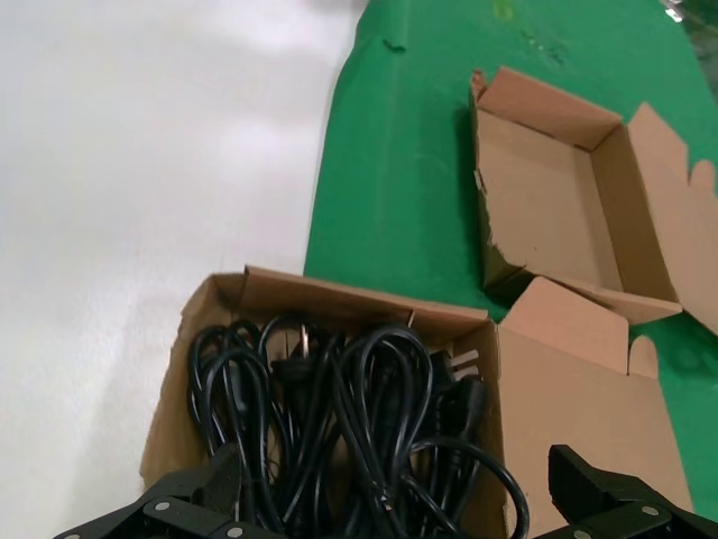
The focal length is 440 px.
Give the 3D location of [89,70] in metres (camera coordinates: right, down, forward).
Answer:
(-0.226, -0.168, 0.361)

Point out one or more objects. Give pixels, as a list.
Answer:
- cords [336,417]

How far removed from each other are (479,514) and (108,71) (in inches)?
17.48

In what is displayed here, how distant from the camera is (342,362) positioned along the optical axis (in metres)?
0.26

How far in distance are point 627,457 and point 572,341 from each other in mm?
103

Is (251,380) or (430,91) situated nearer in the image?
(251,380)

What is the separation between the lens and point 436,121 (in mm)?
479

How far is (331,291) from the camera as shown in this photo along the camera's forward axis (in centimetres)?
28.8

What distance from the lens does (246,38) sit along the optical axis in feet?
1.44

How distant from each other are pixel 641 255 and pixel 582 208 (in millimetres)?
82

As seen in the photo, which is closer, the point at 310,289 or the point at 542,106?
the point at 310,289

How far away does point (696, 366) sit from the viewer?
45.6 centimetres

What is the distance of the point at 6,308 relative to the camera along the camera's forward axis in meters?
0.27

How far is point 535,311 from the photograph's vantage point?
1.116 ft

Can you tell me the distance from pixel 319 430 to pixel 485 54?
52.0 cm

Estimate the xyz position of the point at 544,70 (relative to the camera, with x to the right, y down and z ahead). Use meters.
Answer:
(0.254, -0.280, 0.604)

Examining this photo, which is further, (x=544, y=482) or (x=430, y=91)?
(x=430, y=91)

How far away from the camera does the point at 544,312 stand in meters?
0.34
